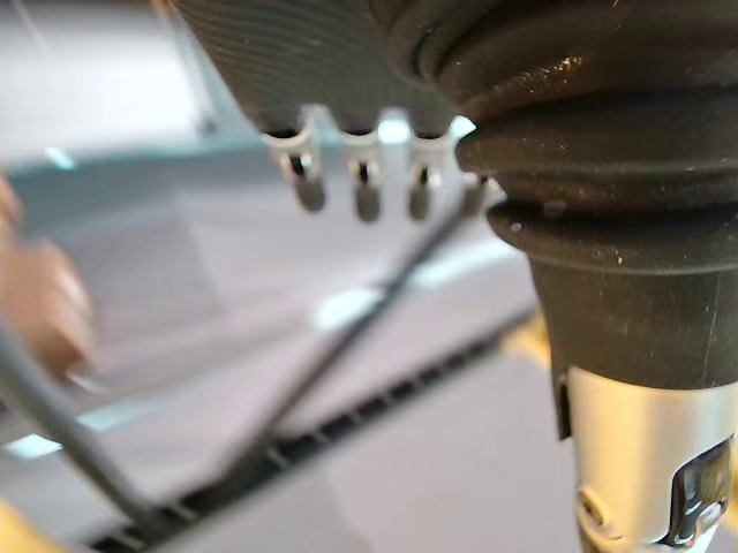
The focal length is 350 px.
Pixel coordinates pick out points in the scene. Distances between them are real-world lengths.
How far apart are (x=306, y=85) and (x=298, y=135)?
2.7cm

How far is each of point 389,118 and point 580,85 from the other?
0.208ft

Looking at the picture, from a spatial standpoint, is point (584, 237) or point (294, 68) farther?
point (294, 68)

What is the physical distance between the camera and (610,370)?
0.069m

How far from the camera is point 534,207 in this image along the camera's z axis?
63 mm

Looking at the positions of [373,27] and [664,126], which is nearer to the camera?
[664,126]

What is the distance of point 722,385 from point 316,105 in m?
0.108

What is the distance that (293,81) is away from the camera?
84 millimetres

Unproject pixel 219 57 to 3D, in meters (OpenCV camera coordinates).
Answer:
(-0.034, -0.049, 0.073)

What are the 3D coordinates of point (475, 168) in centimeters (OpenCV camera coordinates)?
(1.8, -2.3, 6.6)

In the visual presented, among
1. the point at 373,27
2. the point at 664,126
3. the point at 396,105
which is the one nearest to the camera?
the point at 664,126

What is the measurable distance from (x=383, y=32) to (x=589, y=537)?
5.07 inches

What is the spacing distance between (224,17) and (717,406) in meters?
0.119

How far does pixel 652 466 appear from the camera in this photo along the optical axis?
0.073 metres

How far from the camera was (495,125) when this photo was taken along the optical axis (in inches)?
2.38

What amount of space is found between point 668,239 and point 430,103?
6.9 centimetres

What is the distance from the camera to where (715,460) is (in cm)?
6.8

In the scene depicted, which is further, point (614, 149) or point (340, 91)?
point (340, 91)

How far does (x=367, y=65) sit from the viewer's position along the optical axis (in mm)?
78

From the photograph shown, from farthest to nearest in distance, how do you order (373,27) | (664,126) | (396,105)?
(396,105) → (373,27) → (664,126)

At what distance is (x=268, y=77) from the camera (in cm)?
8.1

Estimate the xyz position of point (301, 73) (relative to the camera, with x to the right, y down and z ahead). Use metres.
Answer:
(-0.018, -0.050, 0.081)

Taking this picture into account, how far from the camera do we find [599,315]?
0.207 ft
